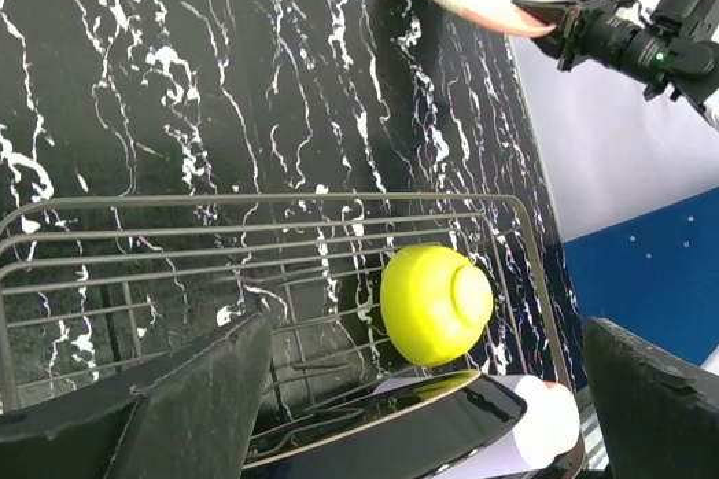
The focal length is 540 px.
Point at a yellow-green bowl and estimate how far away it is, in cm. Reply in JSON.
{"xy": [438, 299], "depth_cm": 43.8}
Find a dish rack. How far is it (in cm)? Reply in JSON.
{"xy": [109, 282], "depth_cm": 31.4}
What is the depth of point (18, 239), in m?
0.278
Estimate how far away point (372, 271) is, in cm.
48.7
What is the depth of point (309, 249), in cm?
43.8
